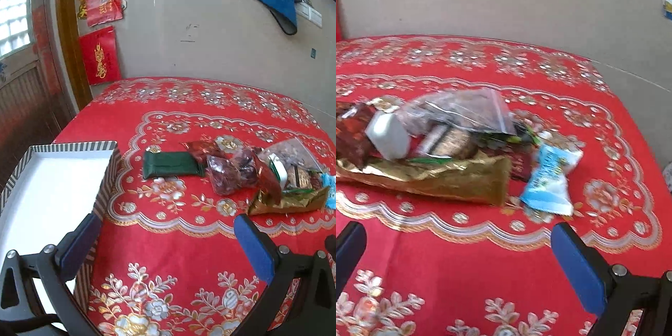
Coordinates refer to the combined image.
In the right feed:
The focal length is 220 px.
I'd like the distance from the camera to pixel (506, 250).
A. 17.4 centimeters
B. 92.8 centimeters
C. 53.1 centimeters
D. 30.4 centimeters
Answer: A
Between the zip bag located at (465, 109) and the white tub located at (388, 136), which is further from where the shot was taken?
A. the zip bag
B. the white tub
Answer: A
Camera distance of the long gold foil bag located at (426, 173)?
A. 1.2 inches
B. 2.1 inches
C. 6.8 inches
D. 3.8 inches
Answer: C
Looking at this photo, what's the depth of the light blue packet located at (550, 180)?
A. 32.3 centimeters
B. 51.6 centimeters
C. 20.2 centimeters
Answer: C
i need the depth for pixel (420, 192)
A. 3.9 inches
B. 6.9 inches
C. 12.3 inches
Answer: B
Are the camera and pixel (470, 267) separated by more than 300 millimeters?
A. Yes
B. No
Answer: B
